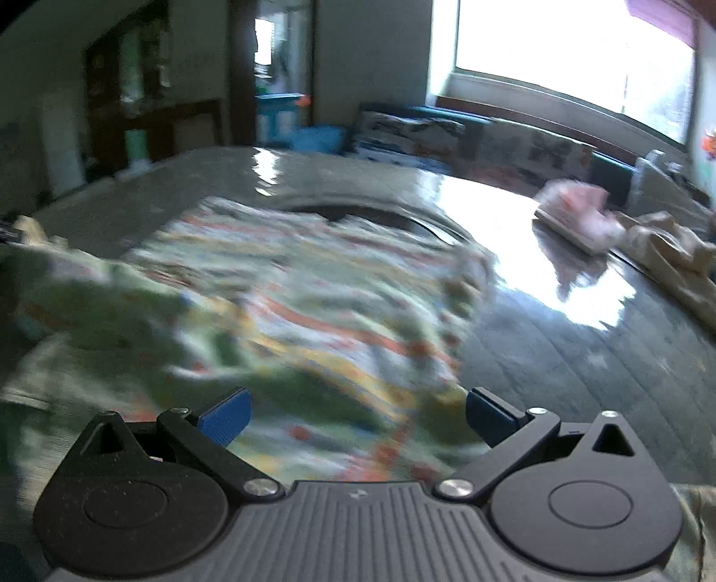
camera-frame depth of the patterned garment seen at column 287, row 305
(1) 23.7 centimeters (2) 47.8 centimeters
(1)
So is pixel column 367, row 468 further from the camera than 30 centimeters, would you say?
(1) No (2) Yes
(1)
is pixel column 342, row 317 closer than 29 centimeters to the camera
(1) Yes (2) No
(1)
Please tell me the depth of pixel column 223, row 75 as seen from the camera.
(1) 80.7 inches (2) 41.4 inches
(1)
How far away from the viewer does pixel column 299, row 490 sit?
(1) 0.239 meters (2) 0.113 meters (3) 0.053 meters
(3)
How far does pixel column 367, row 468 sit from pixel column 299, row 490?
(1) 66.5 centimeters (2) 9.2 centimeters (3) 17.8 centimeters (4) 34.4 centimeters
(2)
